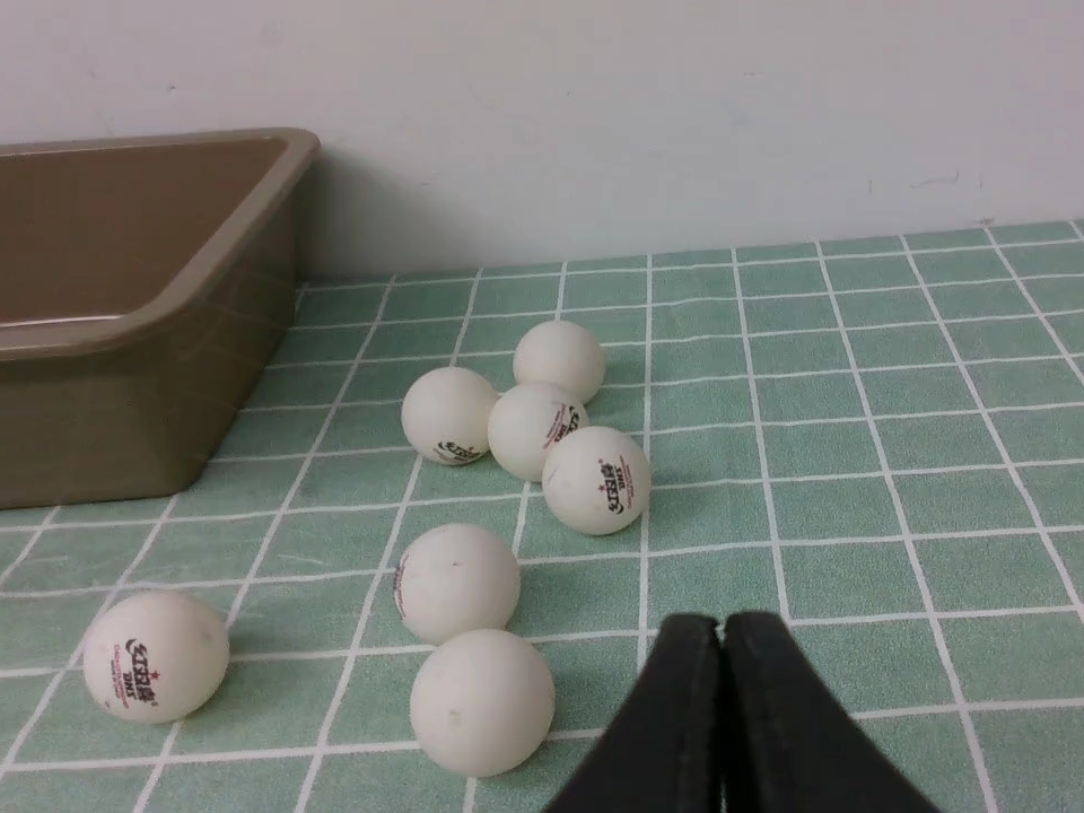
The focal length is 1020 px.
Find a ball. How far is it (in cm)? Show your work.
Location: (595, 480)
Edge pixels: (542, 480), (650, 480)
Apparent size = 650 - 542 = 108 px
Physical size ≈ 3.9 cm
Depth = focal length * physical size / apparent size = 1020 * 3.9 / 108 = 36.8 cm
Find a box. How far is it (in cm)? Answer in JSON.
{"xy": [80, 417], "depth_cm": 38.8}
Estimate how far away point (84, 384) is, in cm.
37.7
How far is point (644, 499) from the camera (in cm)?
37.7
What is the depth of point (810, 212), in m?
0.576
